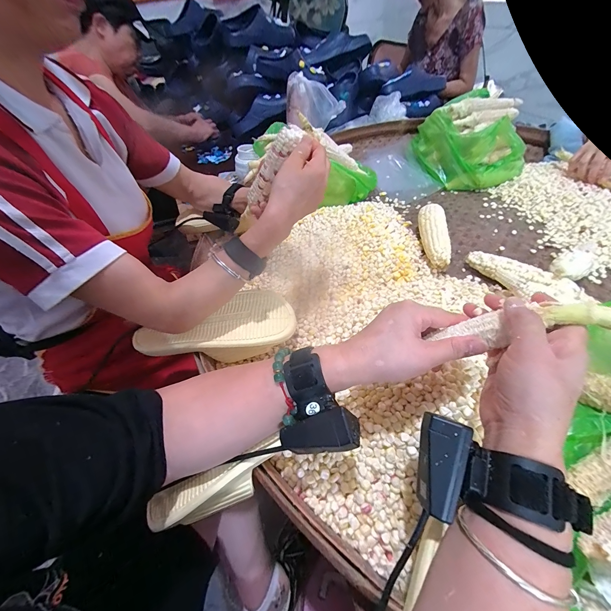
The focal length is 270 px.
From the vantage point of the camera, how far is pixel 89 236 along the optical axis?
11.95 inches

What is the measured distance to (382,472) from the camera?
29.3 cm

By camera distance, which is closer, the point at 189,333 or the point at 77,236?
the point at 77,236

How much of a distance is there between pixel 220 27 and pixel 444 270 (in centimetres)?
156.8

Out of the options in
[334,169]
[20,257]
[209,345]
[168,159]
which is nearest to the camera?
[20,257]

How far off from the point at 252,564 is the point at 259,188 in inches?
25.06

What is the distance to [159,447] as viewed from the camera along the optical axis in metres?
0.265

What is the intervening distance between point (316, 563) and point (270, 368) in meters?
0.662

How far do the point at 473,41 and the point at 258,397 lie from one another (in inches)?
68.29

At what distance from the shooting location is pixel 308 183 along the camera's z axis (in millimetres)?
338

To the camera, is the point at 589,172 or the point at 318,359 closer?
the point at 318,359

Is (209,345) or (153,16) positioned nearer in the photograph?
(209,345)

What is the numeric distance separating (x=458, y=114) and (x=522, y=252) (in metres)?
0.469

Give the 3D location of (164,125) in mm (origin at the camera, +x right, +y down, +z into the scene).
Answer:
(-456, -583, 890)

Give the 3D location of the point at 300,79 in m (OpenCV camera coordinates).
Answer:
(-0.016, -0.671, 0.816)

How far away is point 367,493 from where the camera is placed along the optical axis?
279 millimetres

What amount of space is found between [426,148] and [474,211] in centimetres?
28.5

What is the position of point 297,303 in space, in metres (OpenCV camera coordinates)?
(-0.015, -0.003, 0.484)

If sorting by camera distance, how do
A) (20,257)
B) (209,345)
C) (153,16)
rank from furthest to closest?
(153,16) > (209,345) > (20,257)

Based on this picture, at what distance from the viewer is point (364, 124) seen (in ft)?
3.099

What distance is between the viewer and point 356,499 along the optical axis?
281 mm

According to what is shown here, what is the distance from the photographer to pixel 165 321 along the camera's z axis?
1.190ft

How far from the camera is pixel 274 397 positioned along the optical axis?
259mm
